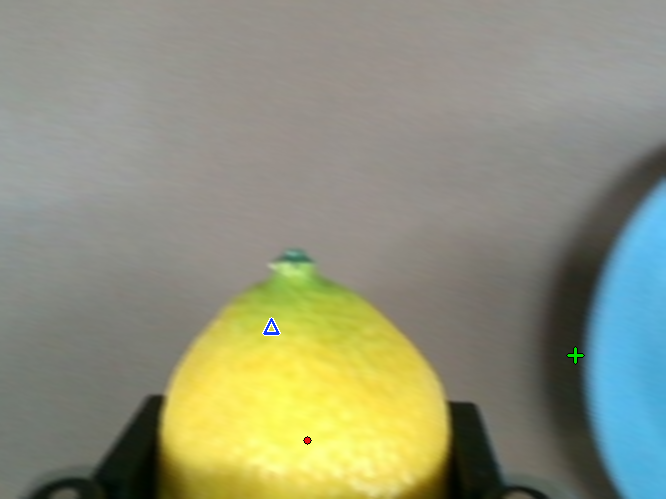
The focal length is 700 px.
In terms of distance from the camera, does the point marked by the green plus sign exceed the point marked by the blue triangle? yes
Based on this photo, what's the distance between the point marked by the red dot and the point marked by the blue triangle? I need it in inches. 0.9
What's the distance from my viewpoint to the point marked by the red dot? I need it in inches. 5.0
